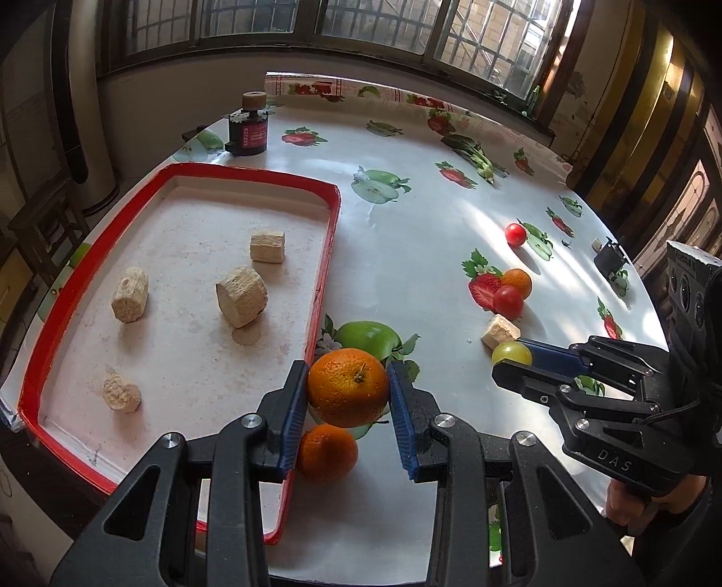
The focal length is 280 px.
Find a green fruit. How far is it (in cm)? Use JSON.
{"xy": [372, 337], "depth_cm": 20.7}
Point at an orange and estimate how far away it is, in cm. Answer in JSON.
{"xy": [347, 382], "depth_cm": 10.5}
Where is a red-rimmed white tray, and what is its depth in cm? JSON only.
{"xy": [189, 223], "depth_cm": 23.6}
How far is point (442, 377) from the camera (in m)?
0.197
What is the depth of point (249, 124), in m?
0.308
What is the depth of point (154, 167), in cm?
142.2
